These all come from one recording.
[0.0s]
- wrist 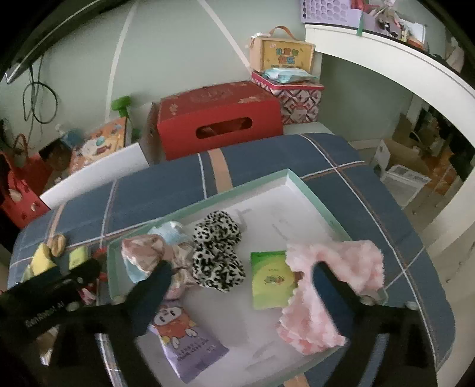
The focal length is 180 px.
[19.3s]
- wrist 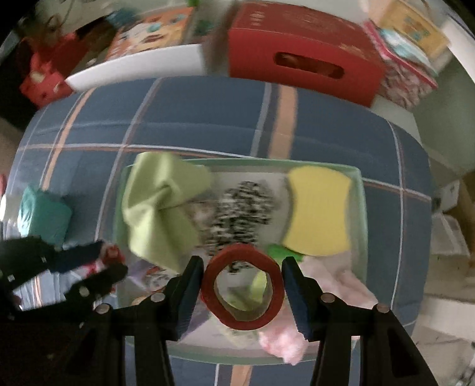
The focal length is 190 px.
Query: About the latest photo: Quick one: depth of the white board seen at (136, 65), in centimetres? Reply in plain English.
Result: Approximately 30.8 cm.
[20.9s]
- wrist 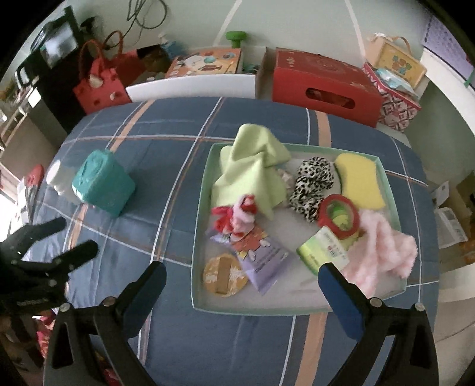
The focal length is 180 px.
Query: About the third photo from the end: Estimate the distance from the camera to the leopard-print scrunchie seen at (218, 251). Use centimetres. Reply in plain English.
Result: The leopard-print scrunchie seen at (218, 251) sits about 19.5 cm away.
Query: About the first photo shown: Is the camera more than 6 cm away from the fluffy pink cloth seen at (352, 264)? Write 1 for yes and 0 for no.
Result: 1
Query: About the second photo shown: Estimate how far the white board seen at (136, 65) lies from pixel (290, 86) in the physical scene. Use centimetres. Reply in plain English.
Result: It's about 33.1 cm.
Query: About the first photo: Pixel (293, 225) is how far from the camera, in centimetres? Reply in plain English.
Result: Roughly 24.5 cm.
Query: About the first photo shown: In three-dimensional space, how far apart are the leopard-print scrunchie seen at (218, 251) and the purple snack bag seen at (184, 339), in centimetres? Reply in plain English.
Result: The distance is about 10.4 cm.
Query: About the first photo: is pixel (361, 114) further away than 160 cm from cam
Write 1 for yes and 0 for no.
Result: 0
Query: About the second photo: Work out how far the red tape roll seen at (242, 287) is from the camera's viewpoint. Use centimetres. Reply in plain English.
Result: Approximately 20.6 cm.
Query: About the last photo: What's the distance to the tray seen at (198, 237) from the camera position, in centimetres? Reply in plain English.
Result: Roughly 23.0 cm from the viewpoint.
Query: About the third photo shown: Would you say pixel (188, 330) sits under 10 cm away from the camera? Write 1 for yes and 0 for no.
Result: 0
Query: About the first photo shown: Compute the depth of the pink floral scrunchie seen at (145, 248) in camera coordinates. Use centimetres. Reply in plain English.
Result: Somewhere near 16.9 cm.
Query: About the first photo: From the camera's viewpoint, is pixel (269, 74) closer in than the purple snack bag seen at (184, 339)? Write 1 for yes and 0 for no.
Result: 0
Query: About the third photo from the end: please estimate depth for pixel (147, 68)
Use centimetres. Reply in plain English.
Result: Maybe 42.4 cm.
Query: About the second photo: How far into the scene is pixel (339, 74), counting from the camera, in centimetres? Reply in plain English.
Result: Looks like 31.2 cm.
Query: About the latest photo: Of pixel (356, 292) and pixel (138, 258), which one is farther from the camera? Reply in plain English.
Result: Farther: pixel (138, 258)
